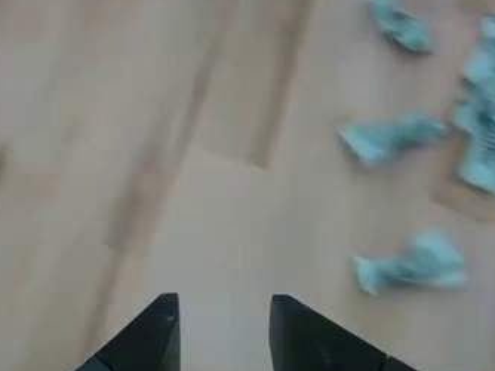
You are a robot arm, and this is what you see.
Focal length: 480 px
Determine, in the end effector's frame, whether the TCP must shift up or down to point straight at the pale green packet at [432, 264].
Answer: down
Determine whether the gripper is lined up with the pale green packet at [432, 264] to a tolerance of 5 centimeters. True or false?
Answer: false
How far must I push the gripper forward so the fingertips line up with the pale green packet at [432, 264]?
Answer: about 116 millimeters
